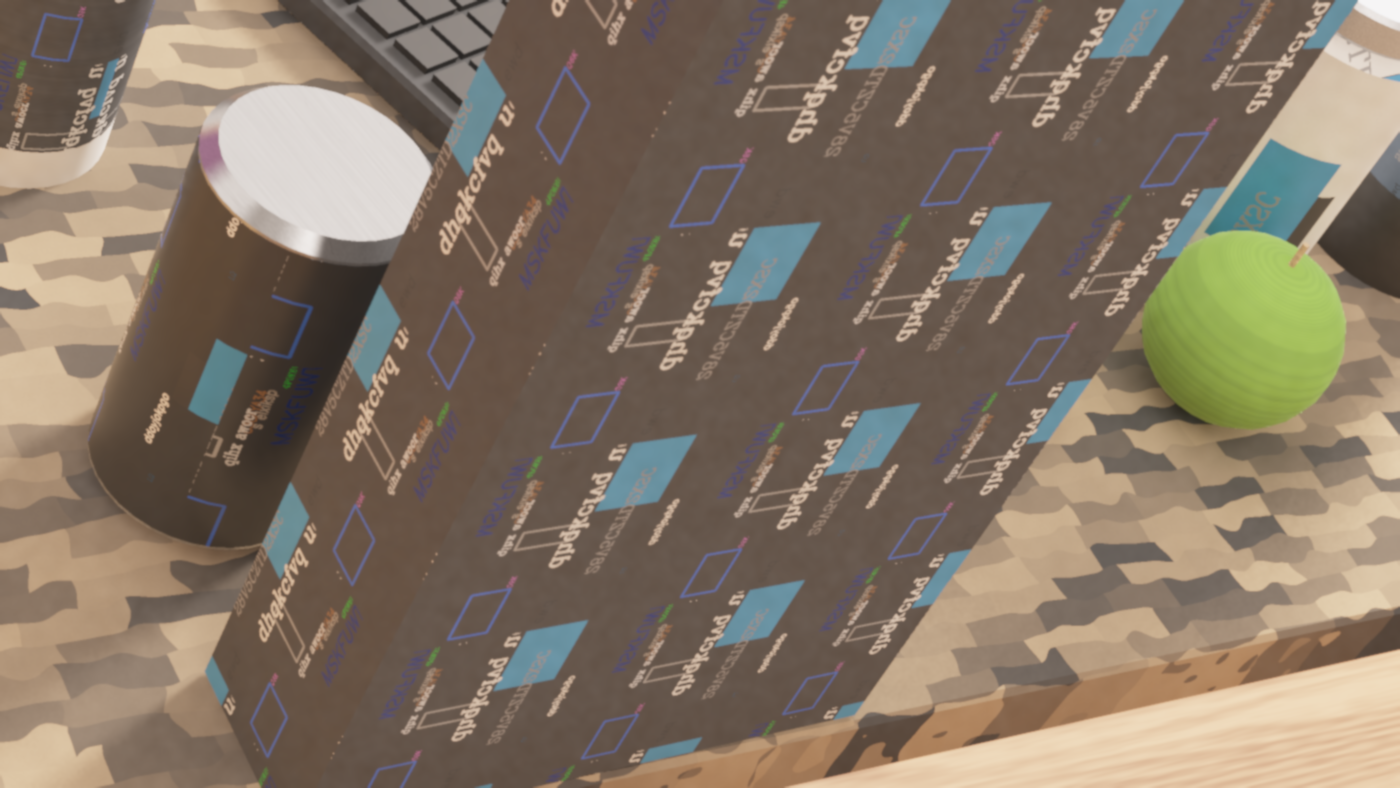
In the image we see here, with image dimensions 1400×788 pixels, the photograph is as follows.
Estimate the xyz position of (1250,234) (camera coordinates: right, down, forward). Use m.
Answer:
(0.196, -0.057, 0.998)

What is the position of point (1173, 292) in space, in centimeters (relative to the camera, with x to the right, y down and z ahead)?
(16.7, -3.6, 98.8)

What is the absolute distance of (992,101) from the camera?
61.8 centimetres

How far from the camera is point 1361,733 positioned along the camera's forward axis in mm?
2395

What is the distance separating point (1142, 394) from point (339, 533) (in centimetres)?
41.1

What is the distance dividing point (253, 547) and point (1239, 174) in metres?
0.41

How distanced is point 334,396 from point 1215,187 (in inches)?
8.80

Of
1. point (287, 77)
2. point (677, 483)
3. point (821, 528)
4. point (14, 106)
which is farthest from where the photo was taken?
point (287, 77)

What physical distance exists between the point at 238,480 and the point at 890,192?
22.5 centimetres

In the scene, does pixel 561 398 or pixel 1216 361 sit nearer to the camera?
pixel 561 398

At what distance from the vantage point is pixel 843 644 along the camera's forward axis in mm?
798

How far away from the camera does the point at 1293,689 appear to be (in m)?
2.40

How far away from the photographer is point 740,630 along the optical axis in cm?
75.9

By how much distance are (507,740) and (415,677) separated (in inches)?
2.29

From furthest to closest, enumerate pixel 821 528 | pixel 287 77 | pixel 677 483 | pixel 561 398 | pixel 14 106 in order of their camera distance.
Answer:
pixel 287 77 > pixel 14 106 > pixel 821 528 > pixel 677 483 > pixel 561 398

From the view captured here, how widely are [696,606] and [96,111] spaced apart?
256 mm

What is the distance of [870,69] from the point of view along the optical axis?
23.08 inches

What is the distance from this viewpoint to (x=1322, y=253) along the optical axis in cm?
112.8

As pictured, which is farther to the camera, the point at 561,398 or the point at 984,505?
the point at 984,505

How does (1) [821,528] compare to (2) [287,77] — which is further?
(2) [287,77]

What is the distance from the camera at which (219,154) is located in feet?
2.34

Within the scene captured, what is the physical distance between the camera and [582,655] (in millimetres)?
725

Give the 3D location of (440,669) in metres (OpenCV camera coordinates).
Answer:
(-0.064, 0.068, 0.694)
